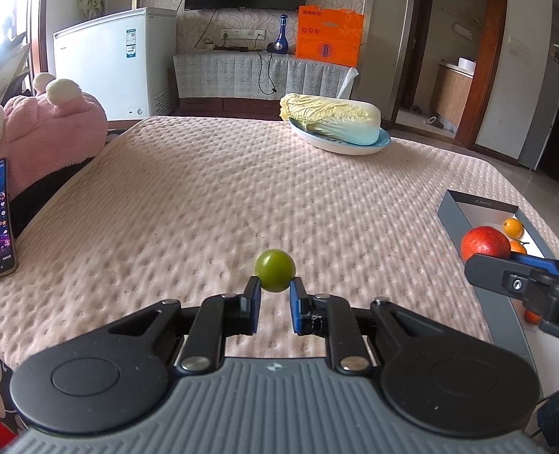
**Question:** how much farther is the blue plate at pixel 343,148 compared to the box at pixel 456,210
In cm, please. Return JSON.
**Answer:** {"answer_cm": 13.6}

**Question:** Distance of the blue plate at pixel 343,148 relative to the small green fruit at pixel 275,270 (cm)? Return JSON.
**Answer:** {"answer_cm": 33.1}

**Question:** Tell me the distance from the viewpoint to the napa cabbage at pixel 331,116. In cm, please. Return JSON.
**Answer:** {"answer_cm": 45.3}

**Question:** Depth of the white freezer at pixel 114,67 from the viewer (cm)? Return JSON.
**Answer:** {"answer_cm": 126.2}

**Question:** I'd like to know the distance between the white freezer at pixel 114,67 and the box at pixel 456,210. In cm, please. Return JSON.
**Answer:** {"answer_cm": 190.0}

